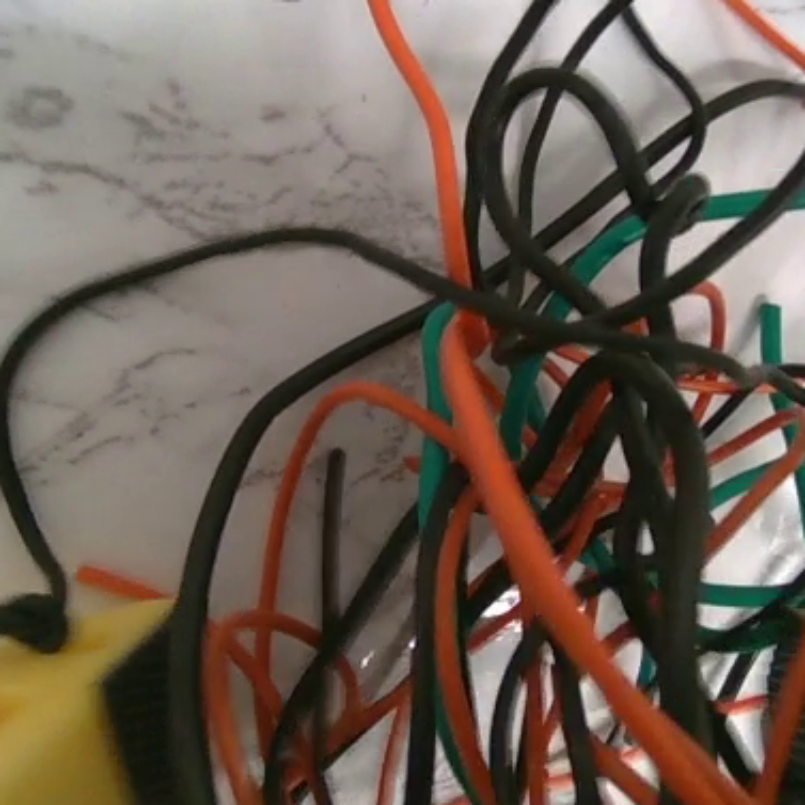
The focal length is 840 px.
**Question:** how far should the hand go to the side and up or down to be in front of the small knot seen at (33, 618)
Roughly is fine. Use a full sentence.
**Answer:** In its own frame, the gripper should go toward the small knot seen at (33, 618) by 0.04 m left and 0.01 m up.

